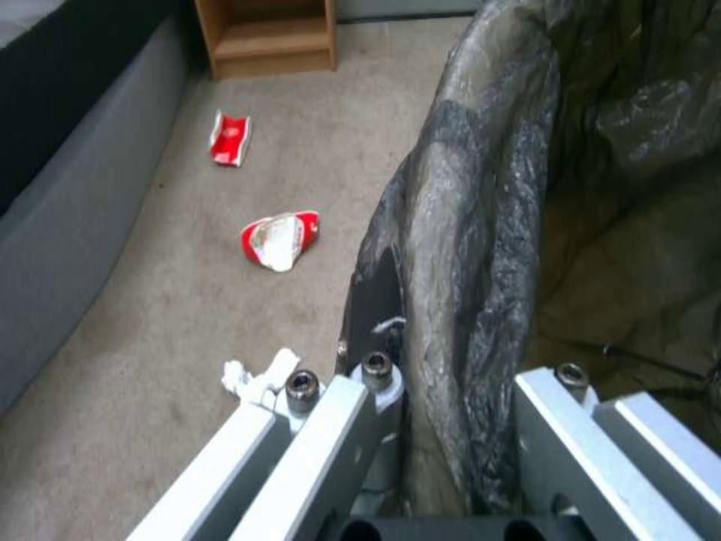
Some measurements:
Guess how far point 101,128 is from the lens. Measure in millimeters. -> 713
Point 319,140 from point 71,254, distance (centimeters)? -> 56.2
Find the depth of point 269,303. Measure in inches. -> 27.0
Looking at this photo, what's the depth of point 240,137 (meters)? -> 0.945
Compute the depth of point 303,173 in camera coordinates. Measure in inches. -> 35.1
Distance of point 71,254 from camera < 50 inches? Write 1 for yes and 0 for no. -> 1
